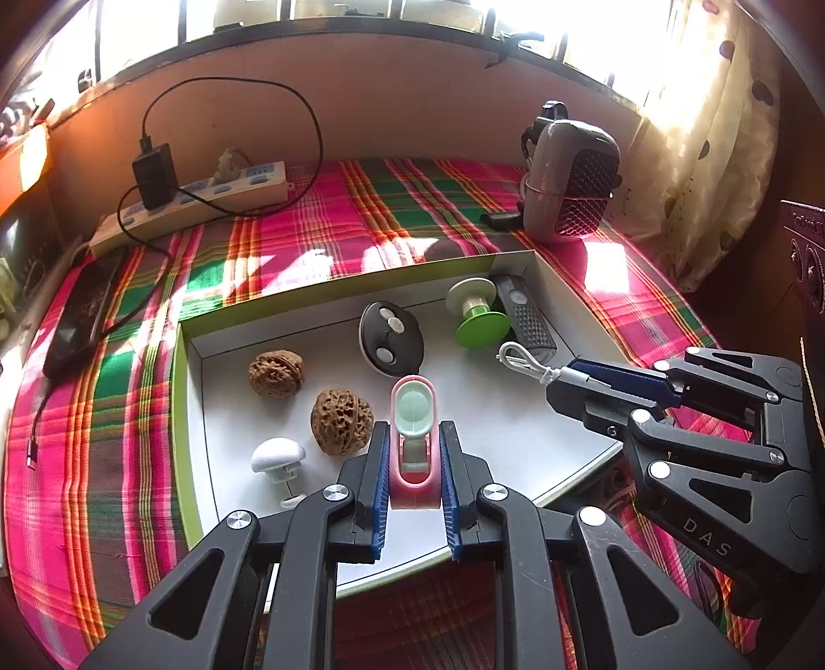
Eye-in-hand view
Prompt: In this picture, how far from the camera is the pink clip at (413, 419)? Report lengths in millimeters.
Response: Somewhere near 111 mm.

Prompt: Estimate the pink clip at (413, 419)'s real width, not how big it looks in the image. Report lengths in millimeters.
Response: Approximately 17 mm.

